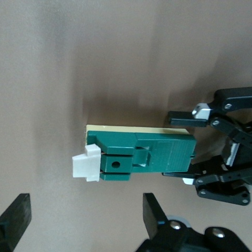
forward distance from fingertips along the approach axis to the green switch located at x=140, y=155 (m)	0.050
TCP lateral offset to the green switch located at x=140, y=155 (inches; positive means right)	2.1
